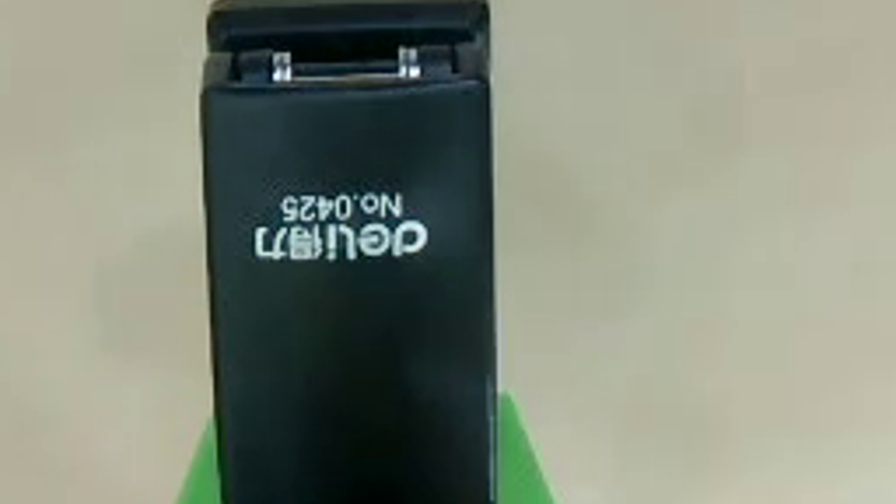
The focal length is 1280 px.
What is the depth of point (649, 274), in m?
0.387
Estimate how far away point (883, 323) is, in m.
0.403
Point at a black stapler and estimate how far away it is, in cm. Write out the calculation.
Pixel: (348, 309)
Edge pixels: (217, 445), (497, 438)
Size in pixels = √((497 - 217)² + (445 - 438)²) = 280 px
Actual size ≈ 2.5 cm
Distance = focal length · actual size / size in pixels = 1280 · 2.5 / 280 = 11.4 cm
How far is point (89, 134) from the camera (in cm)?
35.6
